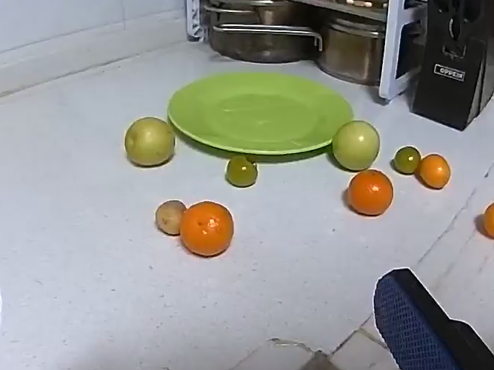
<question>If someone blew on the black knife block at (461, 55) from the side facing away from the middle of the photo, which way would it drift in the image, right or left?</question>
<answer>left</answer>
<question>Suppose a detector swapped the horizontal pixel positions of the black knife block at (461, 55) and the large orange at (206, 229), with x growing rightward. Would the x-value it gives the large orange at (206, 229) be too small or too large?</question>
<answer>too large</answer>
